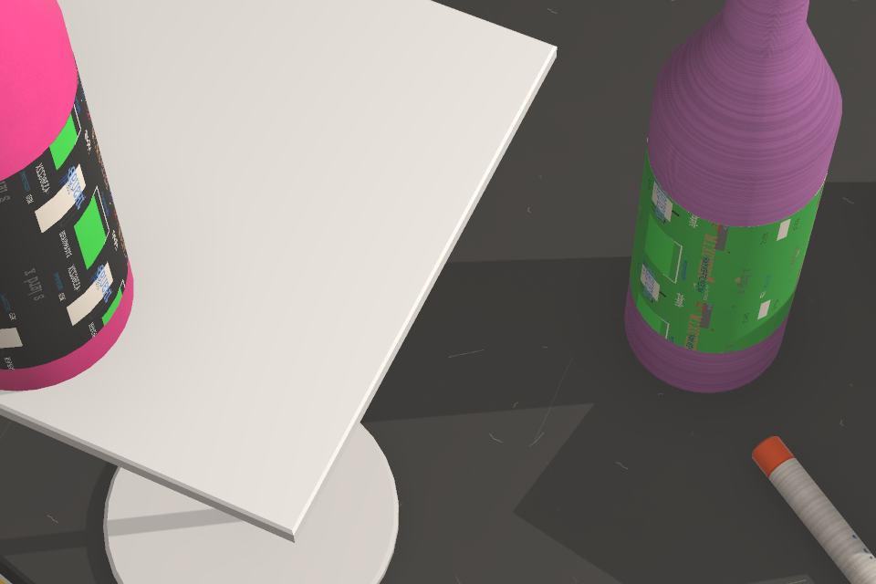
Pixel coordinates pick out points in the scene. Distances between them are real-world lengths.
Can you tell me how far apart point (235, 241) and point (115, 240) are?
0.186 ft

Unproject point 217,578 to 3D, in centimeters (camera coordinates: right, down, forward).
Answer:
(-9.8, 12.8, 95.7)

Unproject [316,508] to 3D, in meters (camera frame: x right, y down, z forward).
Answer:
(-0.055, 0.098, 0.973)

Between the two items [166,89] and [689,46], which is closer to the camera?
[166,89]

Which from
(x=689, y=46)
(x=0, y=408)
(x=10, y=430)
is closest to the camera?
(x=0, y=408)

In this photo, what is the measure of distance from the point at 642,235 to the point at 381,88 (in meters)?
0.230

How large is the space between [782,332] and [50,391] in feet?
1.389

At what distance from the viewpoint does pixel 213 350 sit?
2.267 feet

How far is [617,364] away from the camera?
3.337 ft

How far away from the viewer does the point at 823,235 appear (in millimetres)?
1051

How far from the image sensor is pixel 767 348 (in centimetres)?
99.1

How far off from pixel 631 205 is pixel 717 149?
0.718 feet

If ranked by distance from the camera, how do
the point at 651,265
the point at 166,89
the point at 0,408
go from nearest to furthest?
the point at 0,408
the point at 166,89
the point at 651,265

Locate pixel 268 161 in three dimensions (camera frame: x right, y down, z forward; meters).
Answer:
(-0.057, -0.044, 0.727)

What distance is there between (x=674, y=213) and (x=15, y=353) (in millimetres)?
328

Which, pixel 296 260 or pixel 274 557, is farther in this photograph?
pixel 274 557

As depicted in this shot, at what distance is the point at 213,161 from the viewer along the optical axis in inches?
28.63

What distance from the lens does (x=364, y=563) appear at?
960 millimetres

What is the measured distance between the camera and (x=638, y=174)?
107.0 centimetres

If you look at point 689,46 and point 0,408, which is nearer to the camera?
point 0,408

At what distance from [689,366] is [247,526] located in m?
0.215

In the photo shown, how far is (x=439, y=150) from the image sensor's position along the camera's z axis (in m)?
0.728

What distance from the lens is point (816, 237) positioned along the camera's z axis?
105.0 cm
